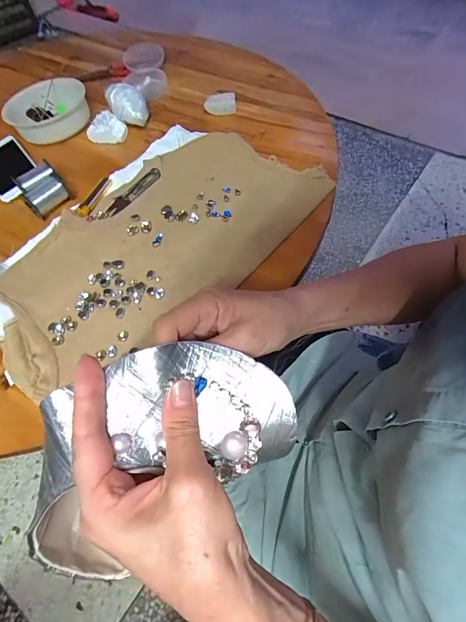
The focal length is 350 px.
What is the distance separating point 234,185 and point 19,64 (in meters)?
0.638

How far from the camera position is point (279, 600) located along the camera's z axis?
189 mm

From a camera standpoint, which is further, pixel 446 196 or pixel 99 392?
pixel 446 196

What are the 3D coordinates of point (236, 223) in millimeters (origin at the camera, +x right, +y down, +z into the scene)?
(5, -122, 481)

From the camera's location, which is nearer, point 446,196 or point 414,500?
point 414,500

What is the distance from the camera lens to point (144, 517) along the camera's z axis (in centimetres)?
16.8

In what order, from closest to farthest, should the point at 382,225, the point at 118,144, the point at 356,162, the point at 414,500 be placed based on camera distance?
the point at 414,500 → the point at 118,144 → the point at 382,225 → the point at 356,162

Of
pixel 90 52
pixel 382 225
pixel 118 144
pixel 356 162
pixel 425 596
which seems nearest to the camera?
pixel 425 596

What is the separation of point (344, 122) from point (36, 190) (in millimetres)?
1525

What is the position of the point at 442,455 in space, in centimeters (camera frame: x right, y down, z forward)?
(11.6, 8.0, 19.3)

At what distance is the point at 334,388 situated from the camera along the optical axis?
0.447 m

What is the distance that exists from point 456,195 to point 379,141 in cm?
41.8

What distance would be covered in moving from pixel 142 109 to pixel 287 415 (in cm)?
59.2

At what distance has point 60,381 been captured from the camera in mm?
375

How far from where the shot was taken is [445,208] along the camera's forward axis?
136.4cm

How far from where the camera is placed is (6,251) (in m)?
0.492

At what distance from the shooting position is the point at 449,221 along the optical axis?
1338mm

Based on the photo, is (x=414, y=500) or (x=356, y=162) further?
(x=356, y=162)

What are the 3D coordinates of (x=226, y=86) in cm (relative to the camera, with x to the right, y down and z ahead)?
(-1.3, -42.7, 66.2)

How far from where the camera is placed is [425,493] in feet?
0.607

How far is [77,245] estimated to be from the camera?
1.561 ft

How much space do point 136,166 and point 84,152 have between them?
0.380 feet
